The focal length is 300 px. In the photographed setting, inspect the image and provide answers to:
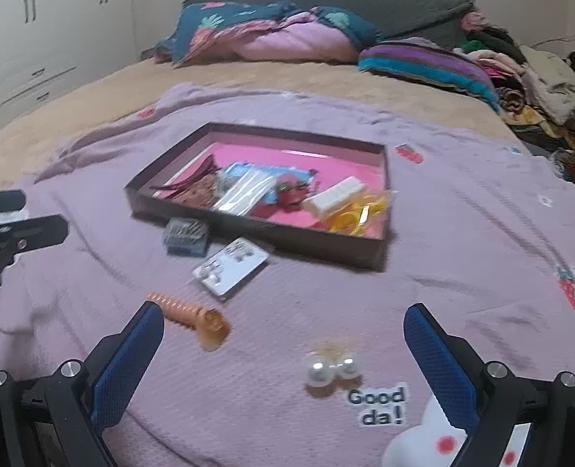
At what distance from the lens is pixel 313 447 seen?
16.5 centimetres

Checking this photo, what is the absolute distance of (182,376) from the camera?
199 millimetres

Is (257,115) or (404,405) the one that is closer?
(404,405)

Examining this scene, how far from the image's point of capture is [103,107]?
0.76 meters

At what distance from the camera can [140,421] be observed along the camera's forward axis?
168mm

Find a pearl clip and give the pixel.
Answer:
(332,364)

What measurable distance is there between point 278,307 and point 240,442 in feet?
0.39

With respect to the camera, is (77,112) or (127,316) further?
(77,112)

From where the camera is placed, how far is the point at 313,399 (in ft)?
0.63

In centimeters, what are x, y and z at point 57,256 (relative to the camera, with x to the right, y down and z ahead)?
(-27.3, 3.0, 27.6)

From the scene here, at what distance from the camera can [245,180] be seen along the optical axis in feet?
1.12

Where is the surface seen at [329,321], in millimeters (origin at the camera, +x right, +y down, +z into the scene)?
(35, 74, 242)

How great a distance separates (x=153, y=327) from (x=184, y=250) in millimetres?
211

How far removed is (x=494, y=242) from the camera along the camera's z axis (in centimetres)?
31.3

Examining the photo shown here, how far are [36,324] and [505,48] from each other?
2.13 metres

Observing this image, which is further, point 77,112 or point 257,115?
point 77,112

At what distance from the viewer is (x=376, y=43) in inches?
45.21
